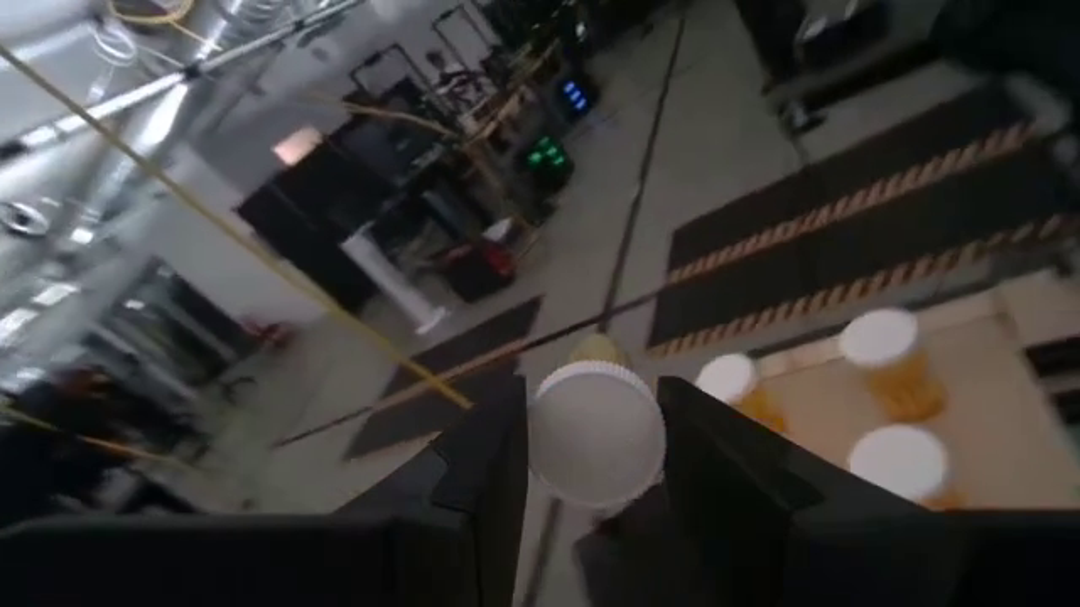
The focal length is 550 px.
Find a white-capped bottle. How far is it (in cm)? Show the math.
Position in the image: (594, 434)
Edges: (545, 376), (647, 488)
Apparent size = √((647 - 545)² + (488 - 376)²) = 151 px
Physical size ≈ 2.9 cm
Depth = focal length · physical size / apparent size = 550 · 2.9 / 151 = 10.6 cm
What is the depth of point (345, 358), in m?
5.043
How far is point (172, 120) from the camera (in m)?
4.799
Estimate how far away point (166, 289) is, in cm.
510.5
